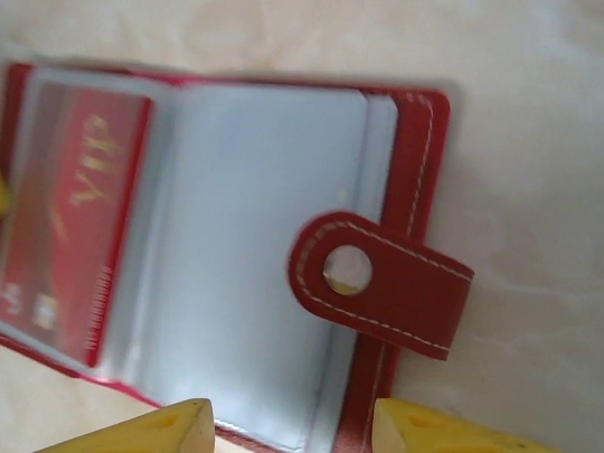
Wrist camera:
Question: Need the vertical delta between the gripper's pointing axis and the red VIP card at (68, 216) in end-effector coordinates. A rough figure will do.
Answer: Up: 0.02 m.

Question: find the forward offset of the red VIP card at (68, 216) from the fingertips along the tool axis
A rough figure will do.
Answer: 0.07 m.

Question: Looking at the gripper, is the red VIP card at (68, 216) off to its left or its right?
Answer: Left.

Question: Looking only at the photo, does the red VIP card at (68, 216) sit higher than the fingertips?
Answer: Yes.

